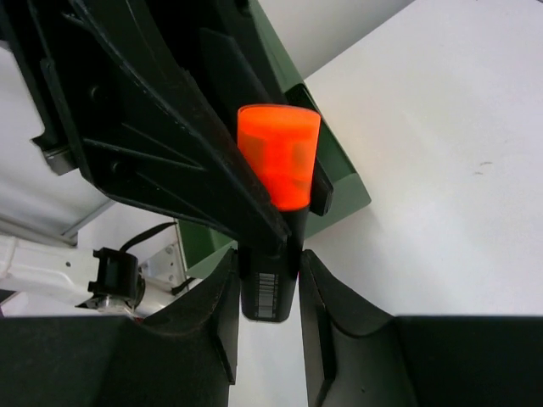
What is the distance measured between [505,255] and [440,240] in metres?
0.069

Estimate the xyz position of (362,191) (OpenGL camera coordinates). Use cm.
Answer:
(7.6, 1.5, -29.8)

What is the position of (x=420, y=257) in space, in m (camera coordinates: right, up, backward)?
(0.179, -0.062, -0.416)

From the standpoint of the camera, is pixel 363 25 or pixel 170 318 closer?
pixel 170 318

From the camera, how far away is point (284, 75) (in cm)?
34.2

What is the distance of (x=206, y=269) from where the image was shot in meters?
0.318

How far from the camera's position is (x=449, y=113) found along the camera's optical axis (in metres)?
0.480

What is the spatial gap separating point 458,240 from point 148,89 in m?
0.410

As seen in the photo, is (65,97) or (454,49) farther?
(454,49)

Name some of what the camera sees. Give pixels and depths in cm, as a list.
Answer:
- chunky orange-capped highlighter (278, 165): 10.7 cm

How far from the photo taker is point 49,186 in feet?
2.441

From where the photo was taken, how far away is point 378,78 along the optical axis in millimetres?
568

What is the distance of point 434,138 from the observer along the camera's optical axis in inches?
18.67

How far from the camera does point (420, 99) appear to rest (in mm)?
512

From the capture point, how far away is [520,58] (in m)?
0.463

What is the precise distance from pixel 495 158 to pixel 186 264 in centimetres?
39.9

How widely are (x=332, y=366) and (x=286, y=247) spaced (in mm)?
66

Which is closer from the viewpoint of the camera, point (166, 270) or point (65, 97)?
point (65, 97)
